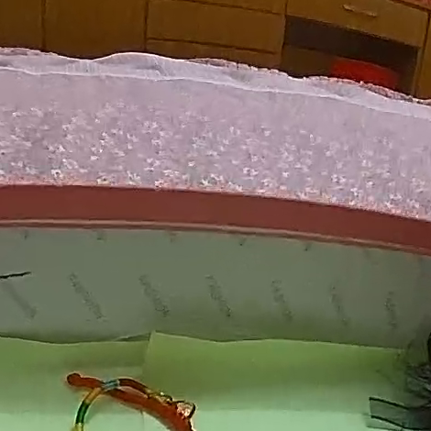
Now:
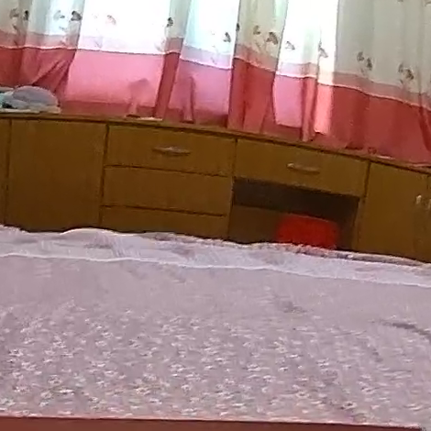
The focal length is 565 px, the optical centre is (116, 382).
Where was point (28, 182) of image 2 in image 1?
[67, 16]
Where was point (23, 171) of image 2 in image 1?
[61, 5]
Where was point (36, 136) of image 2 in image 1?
out of view
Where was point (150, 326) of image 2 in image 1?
[215, 127]
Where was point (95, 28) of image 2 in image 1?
out of view
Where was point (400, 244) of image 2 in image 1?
out of view
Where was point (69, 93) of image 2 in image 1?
out of view
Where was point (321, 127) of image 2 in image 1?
out of view
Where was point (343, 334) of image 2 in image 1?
out of view
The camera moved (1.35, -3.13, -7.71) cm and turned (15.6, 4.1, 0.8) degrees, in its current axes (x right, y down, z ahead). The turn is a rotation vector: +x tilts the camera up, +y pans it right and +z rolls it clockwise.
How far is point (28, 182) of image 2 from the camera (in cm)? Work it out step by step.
Match in image 1: (67, 16)
Lens distortion: too large to triangulate
Depth ≈ 203.1 cm
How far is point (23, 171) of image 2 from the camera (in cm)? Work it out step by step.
Match in image 1: (61, 5)
Lens distortion: too large to triangulate
Depth ≈ 201.6 cm
